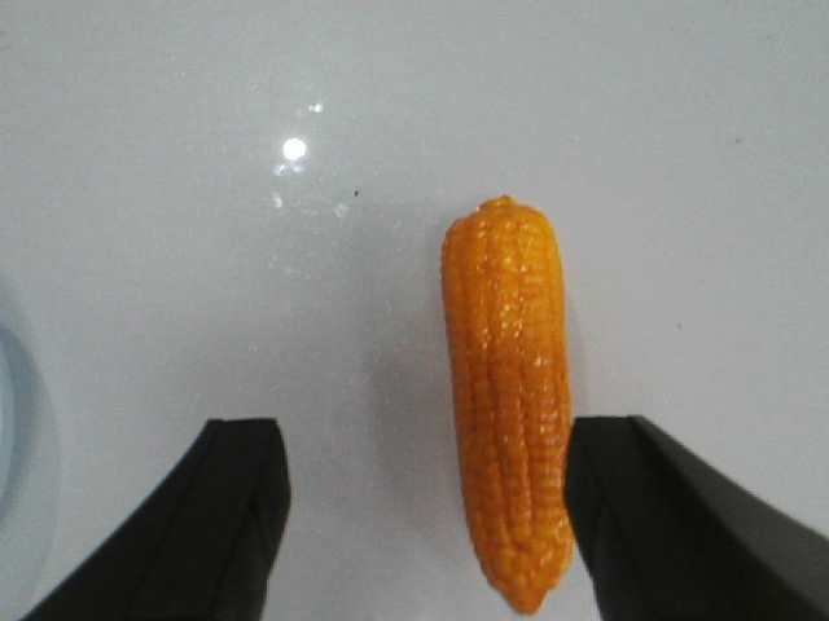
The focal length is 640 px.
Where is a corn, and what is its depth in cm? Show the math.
Position in the image: (501, 265)
Endpoints: (455, 409), (570, 402)
Size in pixels = sqrt((570 - 455)**2 + (409 - 402)**2) = 115 px
Actual size ~ 3.8 cm
Depth = focal length * actual size / size in pixels = 640 * 3.8 / 115 = 21.1 cm
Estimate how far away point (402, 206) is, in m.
0.273
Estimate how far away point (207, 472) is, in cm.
9.5
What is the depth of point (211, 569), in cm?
7.7
